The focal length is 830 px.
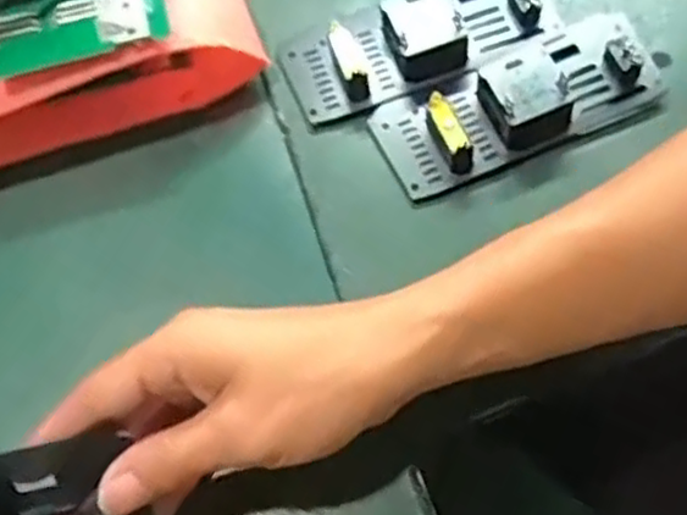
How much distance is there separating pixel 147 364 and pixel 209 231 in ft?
0.370

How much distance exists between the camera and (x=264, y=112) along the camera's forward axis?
0.425 meters

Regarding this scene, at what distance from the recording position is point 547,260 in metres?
0.309

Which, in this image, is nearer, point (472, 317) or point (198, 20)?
point (472, 317)

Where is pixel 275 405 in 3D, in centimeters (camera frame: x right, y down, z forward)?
(-2.3, 5.1, 29.2)

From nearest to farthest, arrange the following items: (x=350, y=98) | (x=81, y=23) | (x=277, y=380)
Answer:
(x=277, y=380) → (x=81, y=23) → (x=350, y=98)

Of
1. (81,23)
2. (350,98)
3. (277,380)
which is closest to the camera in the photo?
(277,380)

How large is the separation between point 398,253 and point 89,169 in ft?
0.535

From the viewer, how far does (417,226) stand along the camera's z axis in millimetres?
389

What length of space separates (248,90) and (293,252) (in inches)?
3.69

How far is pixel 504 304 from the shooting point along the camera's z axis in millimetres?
306

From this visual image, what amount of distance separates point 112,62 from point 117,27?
16 mm

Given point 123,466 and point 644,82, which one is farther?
point 644,82

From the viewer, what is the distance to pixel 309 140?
41.0cm

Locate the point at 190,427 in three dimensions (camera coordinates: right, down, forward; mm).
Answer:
(-54, 60, 301)

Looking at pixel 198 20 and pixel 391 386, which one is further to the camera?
pixel 198 20

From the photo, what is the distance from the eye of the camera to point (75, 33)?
1.229 feet

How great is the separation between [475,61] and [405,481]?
0.209m

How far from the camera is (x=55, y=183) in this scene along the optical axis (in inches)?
16.67

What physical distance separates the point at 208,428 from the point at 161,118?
195mm

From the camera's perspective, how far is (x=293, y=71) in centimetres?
42.6

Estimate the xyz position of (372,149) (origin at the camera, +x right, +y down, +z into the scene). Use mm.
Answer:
(15, -53, 403)

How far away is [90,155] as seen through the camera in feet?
1.405
